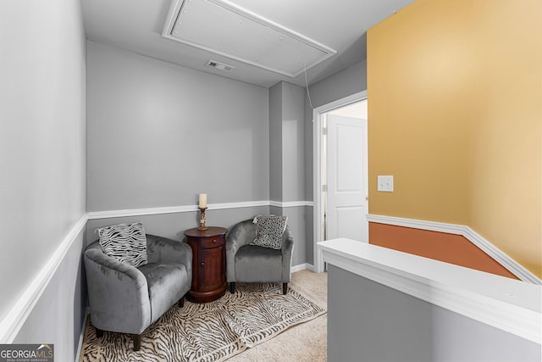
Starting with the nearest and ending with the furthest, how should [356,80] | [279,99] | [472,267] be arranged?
[472,267], [356,80], [279,99]

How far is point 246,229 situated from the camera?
3139mm

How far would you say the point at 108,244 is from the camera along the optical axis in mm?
2156

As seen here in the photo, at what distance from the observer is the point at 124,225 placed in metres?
2.35

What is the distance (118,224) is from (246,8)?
2.25m

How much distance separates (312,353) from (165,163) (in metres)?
2.25

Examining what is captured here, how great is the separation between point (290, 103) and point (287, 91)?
158 mm

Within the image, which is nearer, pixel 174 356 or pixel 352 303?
pixel 352 303

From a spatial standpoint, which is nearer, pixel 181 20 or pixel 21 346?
pixel 21 346

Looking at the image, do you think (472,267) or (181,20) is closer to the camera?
(472,267)

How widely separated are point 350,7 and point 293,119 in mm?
1659

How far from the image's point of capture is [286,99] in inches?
134

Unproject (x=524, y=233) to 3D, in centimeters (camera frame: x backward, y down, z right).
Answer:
(-114, 24, 114)

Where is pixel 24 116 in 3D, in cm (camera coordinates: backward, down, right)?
(-73, -19, -71)

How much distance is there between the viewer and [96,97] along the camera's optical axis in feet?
7.97

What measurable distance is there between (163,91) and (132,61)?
40 centimetres

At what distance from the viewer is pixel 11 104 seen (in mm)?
642

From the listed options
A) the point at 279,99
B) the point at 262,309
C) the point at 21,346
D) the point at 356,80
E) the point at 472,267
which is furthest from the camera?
the point at 279,99

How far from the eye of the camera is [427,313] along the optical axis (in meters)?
0.73

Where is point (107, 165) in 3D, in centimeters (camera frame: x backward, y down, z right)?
(-247, -15, -159)

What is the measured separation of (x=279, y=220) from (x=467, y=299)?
8.10 ft

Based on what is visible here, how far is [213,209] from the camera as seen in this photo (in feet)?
10.1

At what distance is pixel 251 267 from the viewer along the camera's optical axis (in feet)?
8.86
